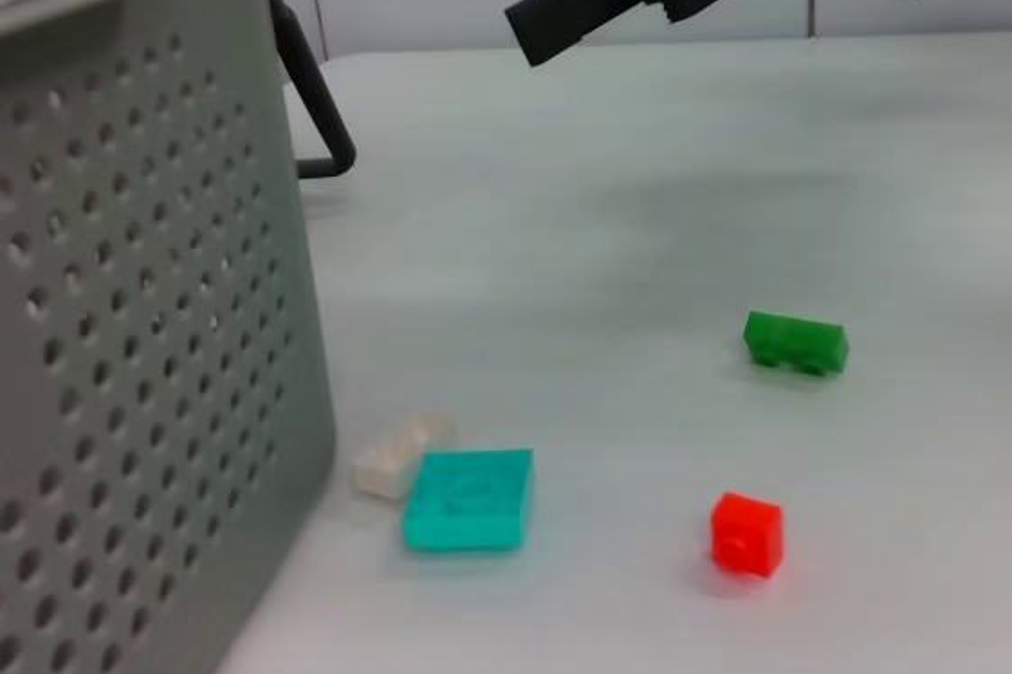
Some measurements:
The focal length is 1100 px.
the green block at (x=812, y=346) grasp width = 16 mm
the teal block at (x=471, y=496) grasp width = 33 mm
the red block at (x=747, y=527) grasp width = 17 mm
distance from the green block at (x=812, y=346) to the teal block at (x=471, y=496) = 124 mm
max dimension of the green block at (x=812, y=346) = 34 mm
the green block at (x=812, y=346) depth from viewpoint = 358 mm
